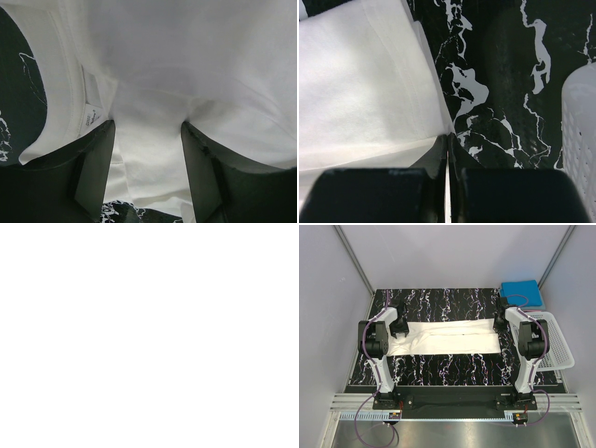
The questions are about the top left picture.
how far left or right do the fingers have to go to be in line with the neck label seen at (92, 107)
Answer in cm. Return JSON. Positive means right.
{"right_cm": -4.2}
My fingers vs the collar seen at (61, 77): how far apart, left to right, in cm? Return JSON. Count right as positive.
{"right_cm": -6.1}
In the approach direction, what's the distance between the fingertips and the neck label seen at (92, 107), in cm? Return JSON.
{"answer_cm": 1.3}
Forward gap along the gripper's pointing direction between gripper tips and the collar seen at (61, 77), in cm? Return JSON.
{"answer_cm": 2.1}
